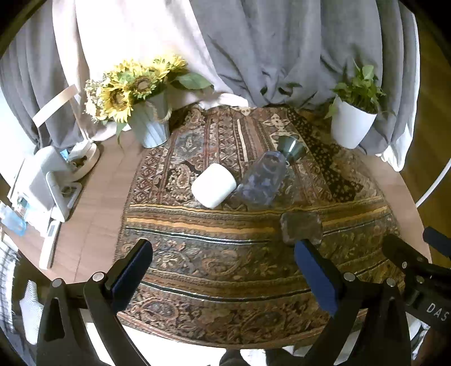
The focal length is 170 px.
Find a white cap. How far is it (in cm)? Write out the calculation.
Location: (214, 186)
Endpoints: (198, 201), (228, 170)
Apparent size = √((228 − 198)² + (201 − 170)²) = 43 px
Physical size ≈ 8.1 cm
Depth = focal length × physical size / apparent size = 170 × 8.1 / 43 = 32.0 cm
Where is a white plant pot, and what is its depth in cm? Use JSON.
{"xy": [352, 127], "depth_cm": 37.3}
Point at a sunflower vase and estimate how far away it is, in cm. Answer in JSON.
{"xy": [149, 124], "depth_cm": 41.9}
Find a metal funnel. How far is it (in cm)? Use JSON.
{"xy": [292, 148], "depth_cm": 37.4}
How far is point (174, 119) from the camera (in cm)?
54.2
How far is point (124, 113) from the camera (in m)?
0.308
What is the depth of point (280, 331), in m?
0.195
